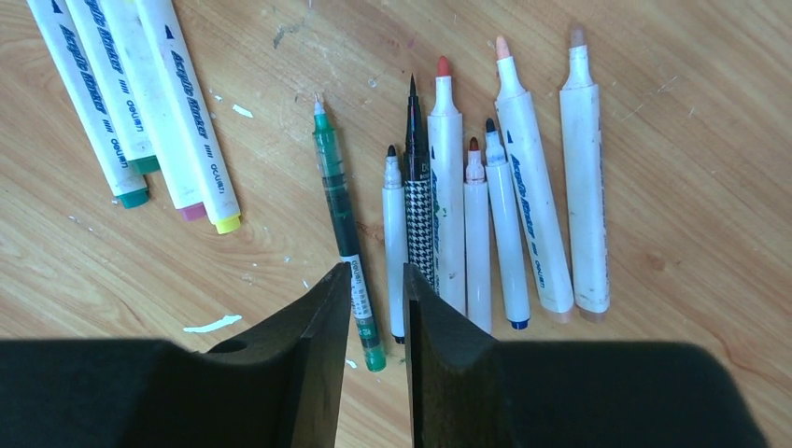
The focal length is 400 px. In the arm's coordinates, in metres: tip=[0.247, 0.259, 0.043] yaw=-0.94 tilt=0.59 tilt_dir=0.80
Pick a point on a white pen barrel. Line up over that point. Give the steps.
White pen barrel: pixel (499, 173)
Going straight down, the gripper lands at: (384, 253)
Gap right in the picture ≈ 0.044 m
Gap up in the picture ≈ 0.036 m
Picture right, in the arm's axes = (cos(yaw), sin(yaw)) = (cos(-0.94), sin(-0.94)) = (0.590, -0.808)
Picture up, in the arm's axes = (-sin(yaw), cos(yaw)) = (0.808, 0.590)
Move = gap right · picture right + gap up · picture up = 0.044 · (0.590, -0.808) + 0.036 · (0.808, 0.590) = (0.055, -0.014) m
New position = tip + move = (0.247, 0.259) + (0.055, -0.014) = (0.302, 0.245) m
Length of the move = √(0.055² + (-0.014)²) = 0.057 m
Lined up before moving (within 0.02 m)? 0.057 ≥ 0.02, so no
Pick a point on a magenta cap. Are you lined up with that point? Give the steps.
Magenta cap: pixel (193, 212)
Going straight down, the gripper lands at: (384, 253)
Gap right in the picture ≈ -0.082 m
Gap up in the picture ≈ 0.017 m
Picture right, in the arm's axes = (cos(yaw), sin(yaw)) = (cos(-0.94), sin(-0.94)) = (0.590, -0.808)
Picture up, in the arm's axes = (-sin(yaw), cos(yaw)) = (0.808, 0.590)
Move = gap right · picture right + gap up · picture up = -0.082 · (0.590, -0.808) + 0.017 · (0.808, 0.590) = (-0.035, 0.076) m
New position = tip + move = (0.247, 0.259) + (-0.035, 0.076) = (0.212, 0.335) m
Length of the move = √((-0.035)² + 0.076²) = 0.084 m
Lined up (within 0.02 m)? 0.084 ≥ 0.02, so no
